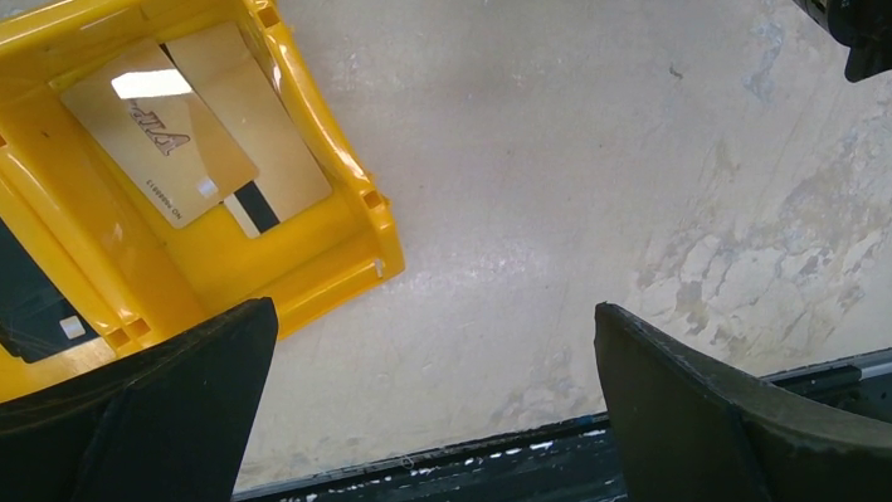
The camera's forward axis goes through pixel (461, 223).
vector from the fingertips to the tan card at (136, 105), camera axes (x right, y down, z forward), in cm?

-15.7, -8.5, 12.4

